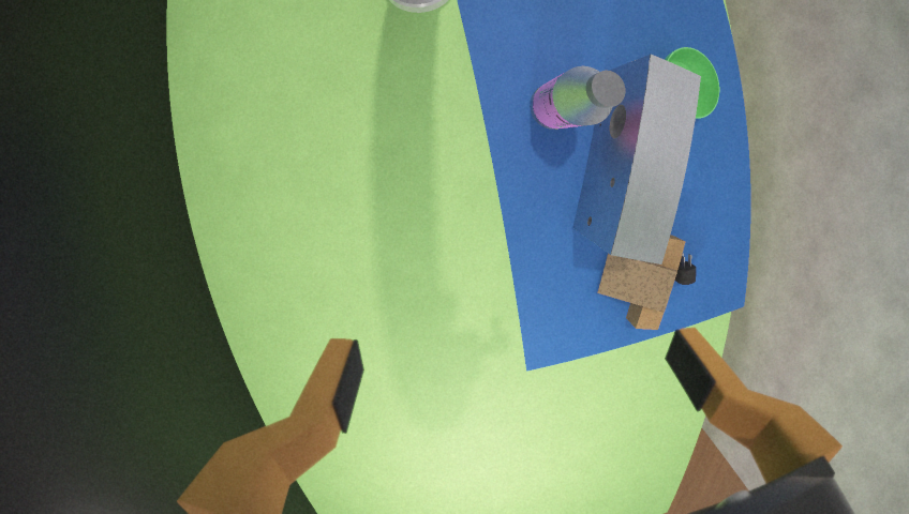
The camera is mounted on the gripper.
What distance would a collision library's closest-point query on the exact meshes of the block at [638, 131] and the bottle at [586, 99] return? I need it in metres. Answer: 0.030
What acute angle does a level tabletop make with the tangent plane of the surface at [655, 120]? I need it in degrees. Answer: 0
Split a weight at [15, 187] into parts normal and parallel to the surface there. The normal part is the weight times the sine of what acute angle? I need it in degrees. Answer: 0
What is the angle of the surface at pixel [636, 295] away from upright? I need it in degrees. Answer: 60
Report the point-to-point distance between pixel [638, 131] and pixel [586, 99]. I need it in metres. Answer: 0.074
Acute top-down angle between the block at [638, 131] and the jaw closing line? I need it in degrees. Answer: 80
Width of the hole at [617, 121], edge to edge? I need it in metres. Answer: 0.039
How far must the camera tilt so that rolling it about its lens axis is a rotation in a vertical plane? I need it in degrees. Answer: 73
